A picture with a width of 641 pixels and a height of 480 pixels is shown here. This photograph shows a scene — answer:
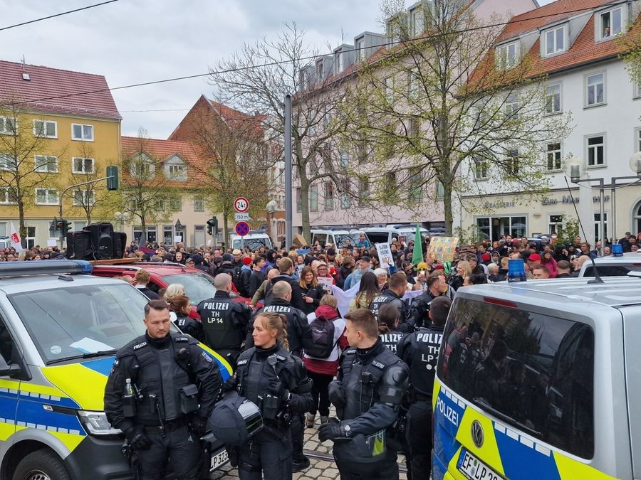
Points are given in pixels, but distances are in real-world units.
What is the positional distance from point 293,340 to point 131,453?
2520 millimetres

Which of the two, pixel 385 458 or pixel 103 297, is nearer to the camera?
pixel 385 458

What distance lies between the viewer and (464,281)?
7.82 meters

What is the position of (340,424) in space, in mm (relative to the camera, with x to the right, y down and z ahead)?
(121, 1159, 3641)

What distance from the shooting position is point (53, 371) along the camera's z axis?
153 inches

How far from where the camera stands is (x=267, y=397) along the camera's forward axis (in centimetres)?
375

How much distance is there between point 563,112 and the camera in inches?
1152

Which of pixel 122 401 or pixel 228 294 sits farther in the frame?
pixel 228 294

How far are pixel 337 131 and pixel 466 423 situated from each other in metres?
21.2

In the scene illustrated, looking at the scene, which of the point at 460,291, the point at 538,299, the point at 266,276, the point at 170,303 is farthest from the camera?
the point at 266,276

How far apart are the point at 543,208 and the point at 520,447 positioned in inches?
1168

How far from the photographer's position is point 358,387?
3.82 metres

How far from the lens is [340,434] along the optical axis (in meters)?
3.56

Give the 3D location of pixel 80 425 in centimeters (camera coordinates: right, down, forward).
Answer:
(-156, 121, 371)

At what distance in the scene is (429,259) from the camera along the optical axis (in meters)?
13.9

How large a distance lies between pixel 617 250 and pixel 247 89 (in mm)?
19402

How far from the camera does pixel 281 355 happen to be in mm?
3986

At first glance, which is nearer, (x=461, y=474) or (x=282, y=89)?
(x=461, y=474)

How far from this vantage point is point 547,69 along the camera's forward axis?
3039 centimetres

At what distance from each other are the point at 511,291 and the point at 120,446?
2650 millimetres

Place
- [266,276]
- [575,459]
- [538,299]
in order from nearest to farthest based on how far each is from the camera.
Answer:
[575,459]
[538,299]
[266,276]

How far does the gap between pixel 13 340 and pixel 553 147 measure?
96.4 feet

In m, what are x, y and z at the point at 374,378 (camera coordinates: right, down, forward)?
(0.35, 0.89, 3.75)
